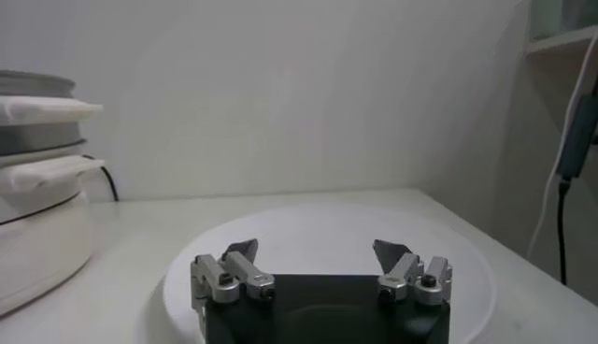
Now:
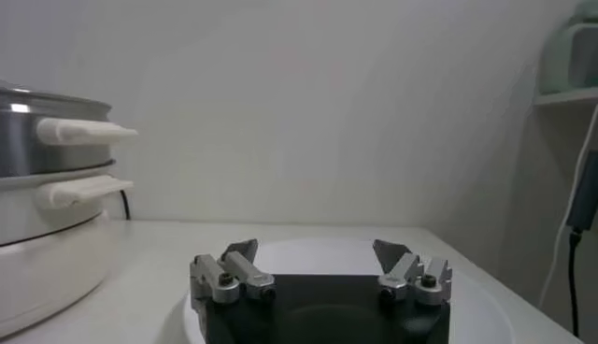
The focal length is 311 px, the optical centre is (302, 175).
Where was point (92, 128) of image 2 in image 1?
[47, 104]
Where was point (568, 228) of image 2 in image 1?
[557, 177]
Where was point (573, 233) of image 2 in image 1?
[562, 181]
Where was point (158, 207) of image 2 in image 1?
[145, 186]
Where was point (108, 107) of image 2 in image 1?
[71, 83]
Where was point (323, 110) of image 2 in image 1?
[306, 73]
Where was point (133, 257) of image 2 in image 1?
[120, 236]
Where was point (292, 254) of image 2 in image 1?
[281, 222]
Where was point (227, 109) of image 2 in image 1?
[205, 78]
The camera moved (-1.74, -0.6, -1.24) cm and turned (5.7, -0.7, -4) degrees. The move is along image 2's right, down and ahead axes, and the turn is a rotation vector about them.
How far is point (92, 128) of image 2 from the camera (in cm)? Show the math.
Match in image 1: (47, 104)
Lens distortion: small
With the camera's turn undone = (47, 104) rotated by (-5.7, 0.7, 4) degrees = (63, 120)
Disparity in x = 63 - 92 = -29 px
Pixels from centre = 63 - 302 = -239 px
Depth = (focal length · move right - pixels from centre · move ahead) / disparity = (311 · (-1.74) - (-239) · (-1.24)) / (-29) = (-541.14 - 296.36) / (-29) = -837.5 / (-29) = 28.9 cm
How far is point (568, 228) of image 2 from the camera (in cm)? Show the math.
Match in image 1: (557, 177)
Lens distortion: small
With the camera's turn undone = (557, 177) rotated by (-5.7, 0.7, 4) degrees = (564, 227)
Disparity in x = 564 - 568 = -4 px, too small to triangulate
Estimated depth ≈ 75.7 cm
